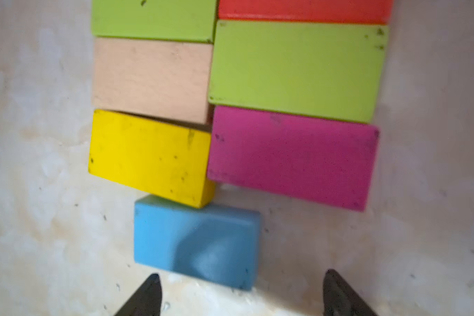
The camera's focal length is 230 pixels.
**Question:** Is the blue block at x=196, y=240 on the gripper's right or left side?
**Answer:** Left!

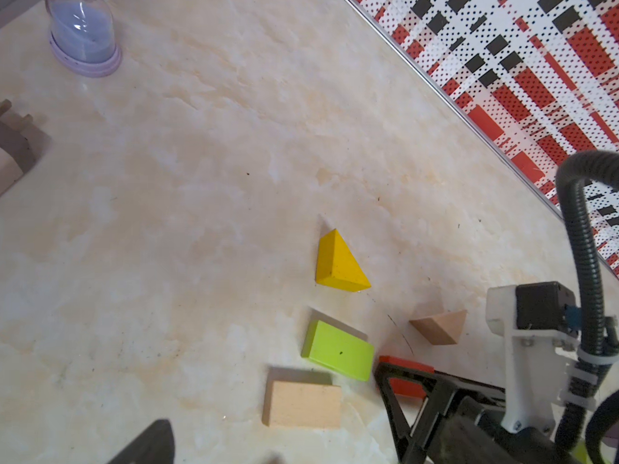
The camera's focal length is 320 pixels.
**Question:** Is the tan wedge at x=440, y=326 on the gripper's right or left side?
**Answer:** Right!

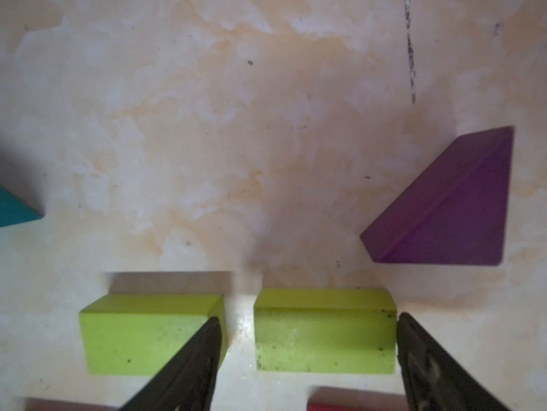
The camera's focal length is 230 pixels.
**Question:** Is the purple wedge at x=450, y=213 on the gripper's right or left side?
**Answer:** Right!

